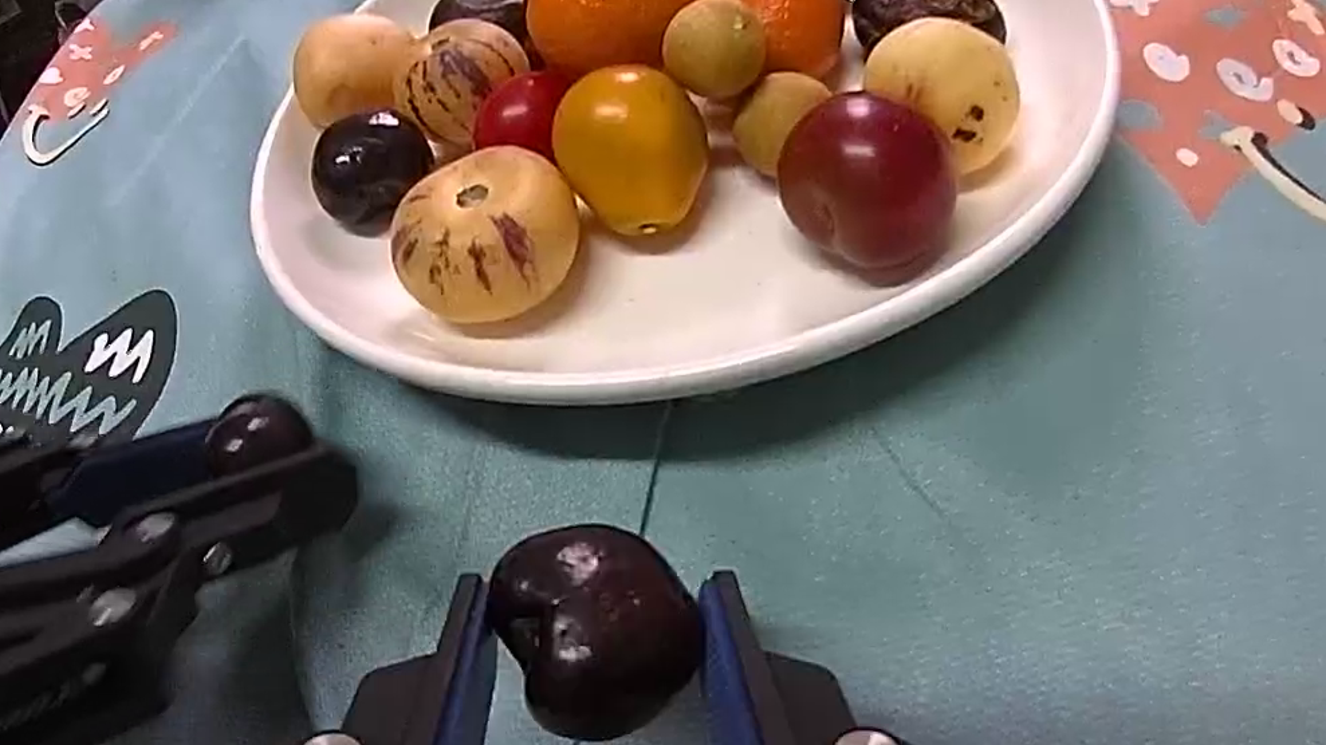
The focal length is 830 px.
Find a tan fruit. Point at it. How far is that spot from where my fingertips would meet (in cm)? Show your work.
Where the fingertips would meet: at (609, 618), depth ≈ 12.9 cm
Tan fruit: at (490, 231), depth ≈ 17.9 cm
Forward = object depth - fingertip depth = 17.9 - 12.9 = 5.0 cm
Right of the fingertips ≈ -2.6 cm
Down from the fingertips ≈ -7.2 cm
Straight-line distance = sqrt(forward^2 + right^2 + down^2) = sqrt(5.0^2 + (-2.6)^2 + (-7.2)^2) = 9.1 cm
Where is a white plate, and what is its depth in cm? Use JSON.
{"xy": [735, 304], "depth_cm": 18.8}
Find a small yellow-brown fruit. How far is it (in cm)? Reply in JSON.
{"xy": [467, 55], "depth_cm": 22.3}
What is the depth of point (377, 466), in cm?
19.8
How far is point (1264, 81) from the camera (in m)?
0.185
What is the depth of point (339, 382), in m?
0.217
